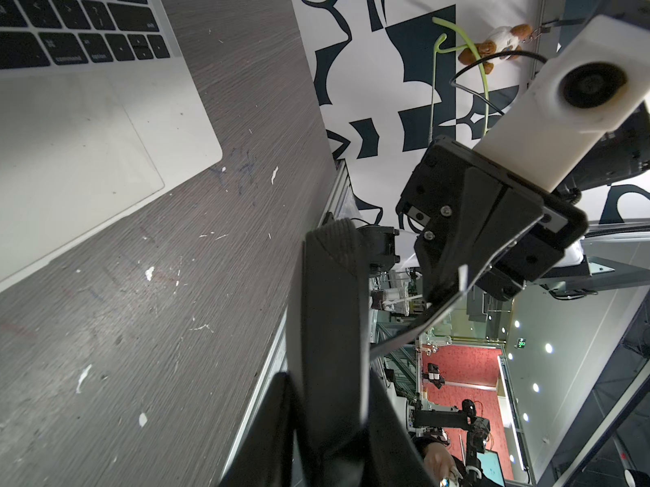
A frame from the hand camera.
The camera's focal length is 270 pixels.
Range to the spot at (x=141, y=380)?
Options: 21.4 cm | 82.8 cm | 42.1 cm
21.4 cm

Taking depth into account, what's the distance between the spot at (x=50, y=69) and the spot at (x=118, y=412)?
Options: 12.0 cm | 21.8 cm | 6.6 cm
21.8 cm

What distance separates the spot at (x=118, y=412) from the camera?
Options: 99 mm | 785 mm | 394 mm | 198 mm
198 mm

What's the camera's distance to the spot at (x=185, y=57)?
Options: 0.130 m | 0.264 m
0.264 m

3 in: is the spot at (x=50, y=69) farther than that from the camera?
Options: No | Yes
Yes

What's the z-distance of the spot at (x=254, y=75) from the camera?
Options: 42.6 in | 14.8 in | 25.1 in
14.8 in

